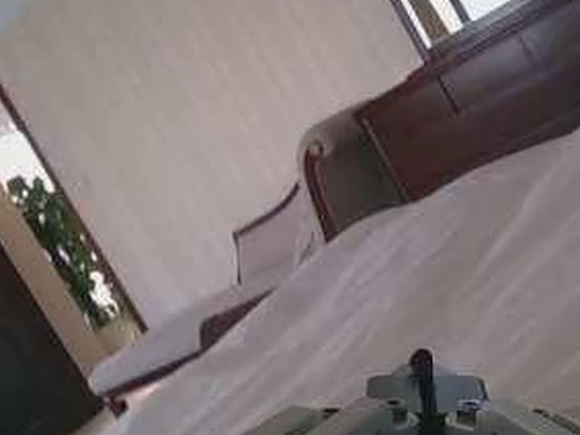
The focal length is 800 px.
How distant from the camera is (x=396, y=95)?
10.458 feet

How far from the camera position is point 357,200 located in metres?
3.322

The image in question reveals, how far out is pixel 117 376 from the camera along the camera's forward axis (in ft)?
13.014

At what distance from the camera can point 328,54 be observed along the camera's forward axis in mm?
3733

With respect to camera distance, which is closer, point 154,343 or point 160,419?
point 160,419

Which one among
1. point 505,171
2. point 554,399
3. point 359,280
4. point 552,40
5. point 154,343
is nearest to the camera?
point 554,399

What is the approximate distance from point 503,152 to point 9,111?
2.969 m

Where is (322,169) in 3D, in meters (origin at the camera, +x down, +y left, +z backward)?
(-0.189, -0.134, -3.170)

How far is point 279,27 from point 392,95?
0.864 metres

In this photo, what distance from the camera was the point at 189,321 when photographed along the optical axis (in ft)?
12.900

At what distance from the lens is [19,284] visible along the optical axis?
5233 millimetres

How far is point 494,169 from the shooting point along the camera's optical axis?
56.20 inches

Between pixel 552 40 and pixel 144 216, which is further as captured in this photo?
pixel 144 216

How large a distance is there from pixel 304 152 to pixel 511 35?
90.3cm

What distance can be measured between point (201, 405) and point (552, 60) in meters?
2.278

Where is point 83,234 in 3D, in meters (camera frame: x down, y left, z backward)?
(0.101, 1.180, -4.792)

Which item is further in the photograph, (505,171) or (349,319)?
(505,171)

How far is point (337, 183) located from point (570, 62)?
1021 mm

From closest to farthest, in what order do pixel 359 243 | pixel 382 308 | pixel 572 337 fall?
pixel 572 337
pixel 382 308
pixel 359 243

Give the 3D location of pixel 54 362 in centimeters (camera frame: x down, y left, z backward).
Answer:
(89.7, 144.5, -517.3)

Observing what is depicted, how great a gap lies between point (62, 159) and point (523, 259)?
415.9cm

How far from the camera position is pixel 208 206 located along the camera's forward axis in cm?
431.6

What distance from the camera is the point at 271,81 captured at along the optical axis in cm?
391.8
